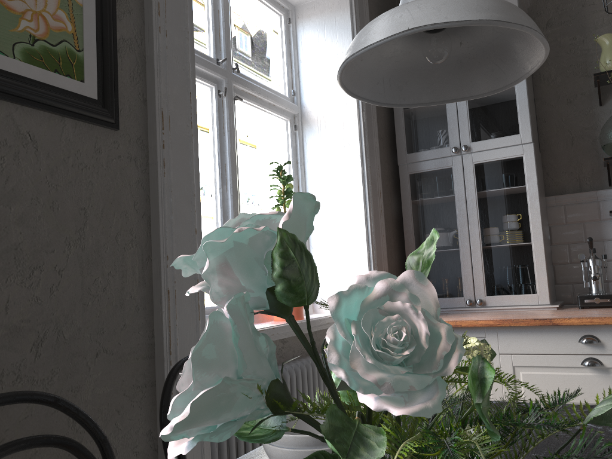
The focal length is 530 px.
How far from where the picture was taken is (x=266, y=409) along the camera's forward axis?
1.02 feet

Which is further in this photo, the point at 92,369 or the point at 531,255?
the point at 531,255

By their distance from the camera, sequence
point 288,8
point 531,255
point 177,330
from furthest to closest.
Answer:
1. point 288,8
2. point 531,255
3. point 177,330

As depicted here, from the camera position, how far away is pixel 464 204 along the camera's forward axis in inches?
123

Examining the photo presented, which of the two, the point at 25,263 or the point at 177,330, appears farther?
the point at 177,330

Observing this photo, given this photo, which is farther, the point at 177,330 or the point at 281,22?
the point at 281,22

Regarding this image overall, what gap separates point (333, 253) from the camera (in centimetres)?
301

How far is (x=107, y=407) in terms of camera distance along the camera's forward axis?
1.36 m

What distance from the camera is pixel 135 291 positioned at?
58.1 inches

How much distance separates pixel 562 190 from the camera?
10.7 ft

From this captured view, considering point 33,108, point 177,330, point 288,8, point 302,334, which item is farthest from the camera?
point 288,8

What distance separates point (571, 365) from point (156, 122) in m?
2.04

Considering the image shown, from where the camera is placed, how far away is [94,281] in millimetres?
1363

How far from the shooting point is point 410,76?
1136 mm

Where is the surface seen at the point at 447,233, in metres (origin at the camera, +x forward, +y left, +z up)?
(3.17, -0.71, -0.03)

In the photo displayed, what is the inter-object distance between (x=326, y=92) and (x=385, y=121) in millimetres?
486

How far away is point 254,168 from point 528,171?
21.3ft

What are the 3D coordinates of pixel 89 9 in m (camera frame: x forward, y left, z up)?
(1.42, 0.64, 0.59)

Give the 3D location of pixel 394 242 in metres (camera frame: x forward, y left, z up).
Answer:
(3.30, -0.41, -0.08)

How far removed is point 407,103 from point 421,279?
96 cm

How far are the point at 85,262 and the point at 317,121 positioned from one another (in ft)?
6.52

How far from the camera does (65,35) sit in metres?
1.35

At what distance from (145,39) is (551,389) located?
7.27 ft
